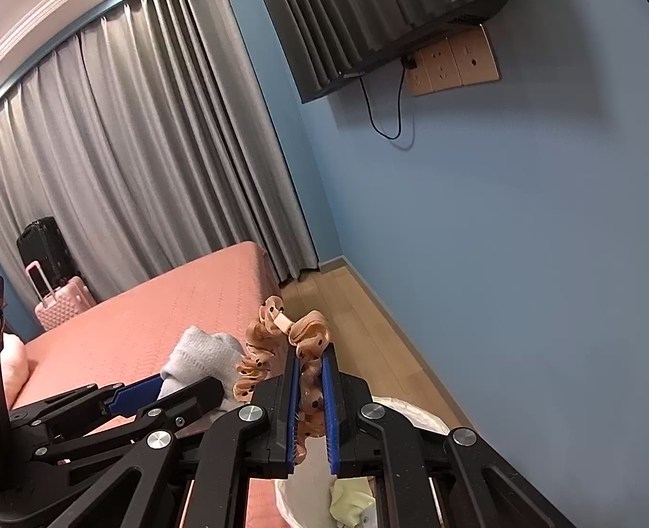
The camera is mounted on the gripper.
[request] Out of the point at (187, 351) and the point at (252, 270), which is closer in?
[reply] point at (187, 351)
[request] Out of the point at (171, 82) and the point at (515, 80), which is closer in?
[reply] point at (515, 80)
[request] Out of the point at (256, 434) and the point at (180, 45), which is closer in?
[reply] point at (256, 434)
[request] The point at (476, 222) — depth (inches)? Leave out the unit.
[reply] 19.3
